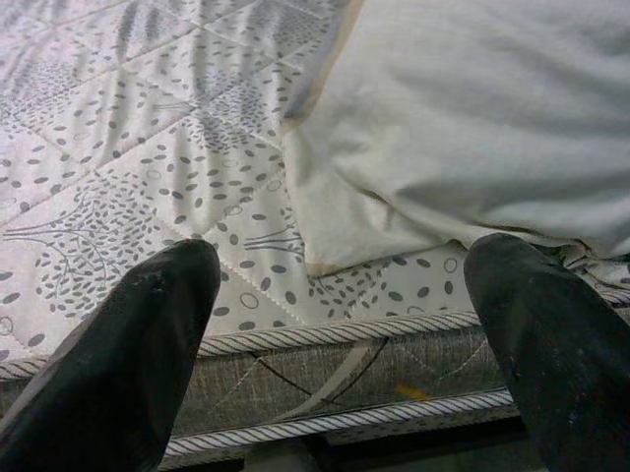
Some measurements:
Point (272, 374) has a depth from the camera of 21.7 cm.
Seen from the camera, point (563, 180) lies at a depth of 20.4 cm.
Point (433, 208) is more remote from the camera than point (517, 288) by 17.0 cm.
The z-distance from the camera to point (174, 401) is 7.8 cm.
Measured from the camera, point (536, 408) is 7.1 cm away.
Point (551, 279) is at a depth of 7.3 cm.
